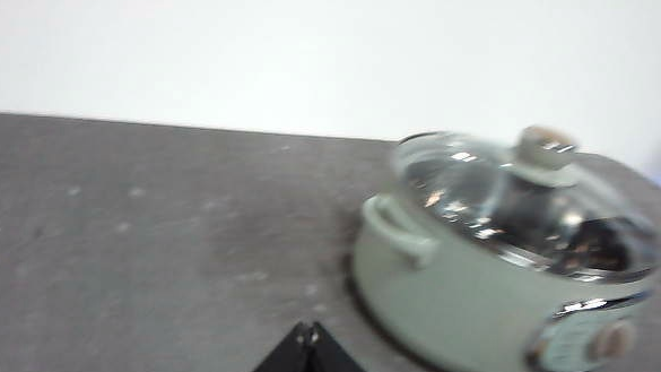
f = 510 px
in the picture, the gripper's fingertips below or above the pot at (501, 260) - Below
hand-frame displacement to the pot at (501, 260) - Right: 13.6 cm / down: 7.2 cm / forward: 21.9 cm
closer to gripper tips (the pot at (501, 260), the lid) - The pot
